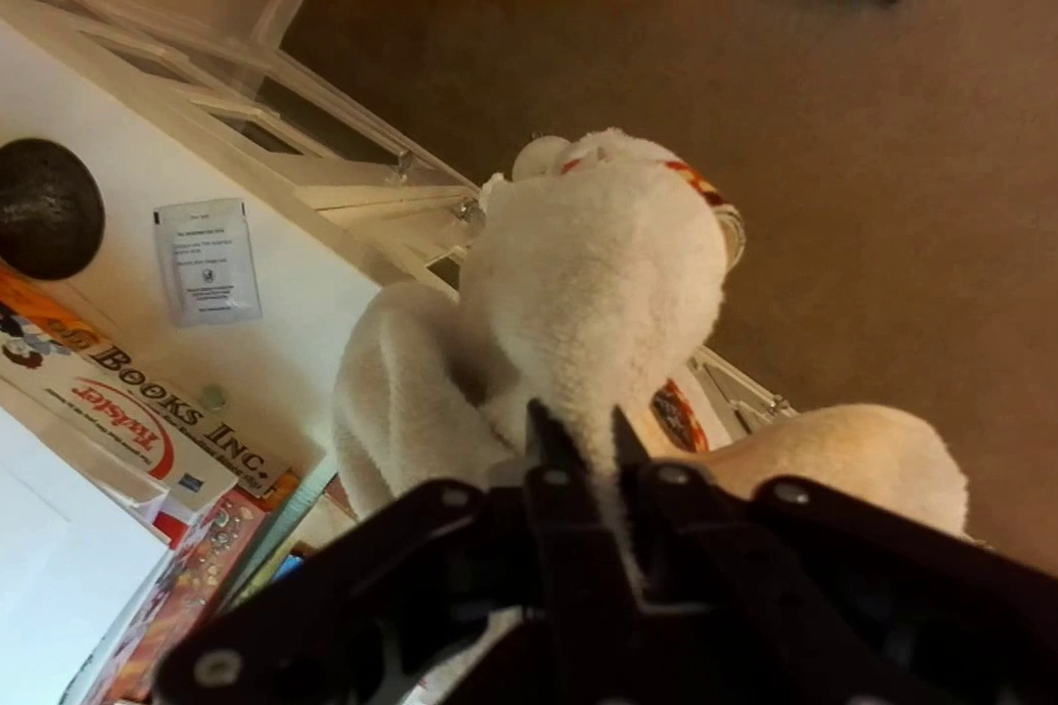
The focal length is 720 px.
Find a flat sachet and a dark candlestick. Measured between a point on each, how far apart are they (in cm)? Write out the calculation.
Flat sachet: pixel (209, 263), depth ≈ 46.9 cm
Dark candlestick: pixel (43, 208), depth ≈ 47.1 cm
Difference in the image plane ≈ 11.5 cm
Depth difference = 47.1 - 46.9 = 0.2 cm
Straight-line distance = √(difference in the image plane² + depth difference²) = √(11.5² + 0.2²) = 11.5 cm
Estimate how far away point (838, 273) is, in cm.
140.0
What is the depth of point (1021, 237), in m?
1.328
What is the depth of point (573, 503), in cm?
11.7
